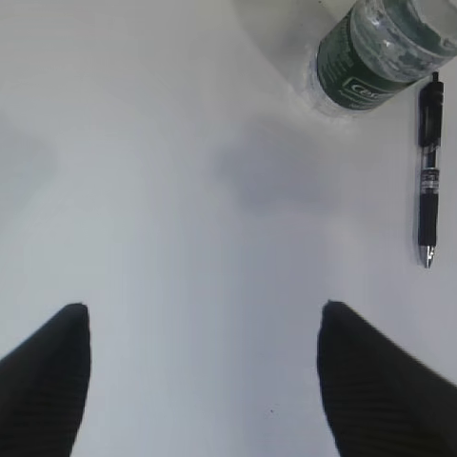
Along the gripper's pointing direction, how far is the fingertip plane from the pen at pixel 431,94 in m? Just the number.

0.260

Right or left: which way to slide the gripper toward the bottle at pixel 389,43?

right

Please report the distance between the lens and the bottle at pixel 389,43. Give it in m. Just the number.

0.248

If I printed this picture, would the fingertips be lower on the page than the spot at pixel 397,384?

no

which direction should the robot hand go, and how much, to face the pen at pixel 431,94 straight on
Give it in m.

right by 0.171, up by 0.029

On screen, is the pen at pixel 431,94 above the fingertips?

yes

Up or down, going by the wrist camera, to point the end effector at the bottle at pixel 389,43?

up

